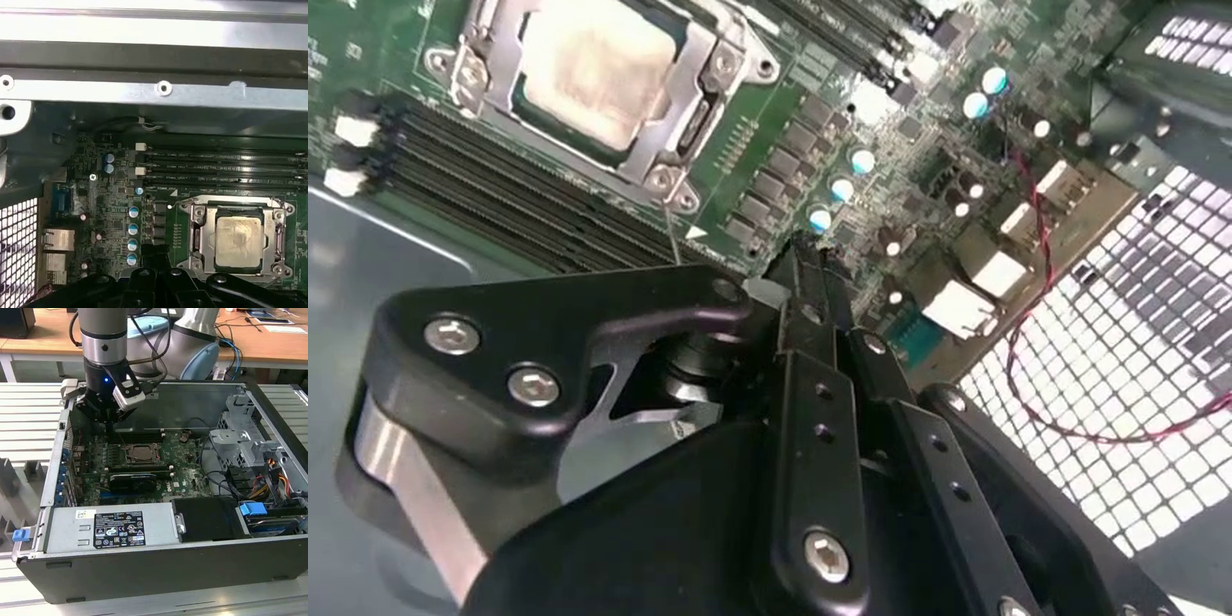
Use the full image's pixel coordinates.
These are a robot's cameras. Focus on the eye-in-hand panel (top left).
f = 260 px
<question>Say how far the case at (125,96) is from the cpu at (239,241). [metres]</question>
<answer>0.189 metres.</answer>
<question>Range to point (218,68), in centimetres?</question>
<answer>7.9 centimetres.</answer>
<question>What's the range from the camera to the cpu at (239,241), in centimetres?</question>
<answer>22.2 centimetres.</answer>
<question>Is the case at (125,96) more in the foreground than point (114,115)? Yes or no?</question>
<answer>Yes.</answer>
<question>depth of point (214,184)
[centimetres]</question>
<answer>22.9 centimetres.</answer>
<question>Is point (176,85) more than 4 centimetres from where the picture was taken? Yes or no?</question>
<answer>Yes.</answer>
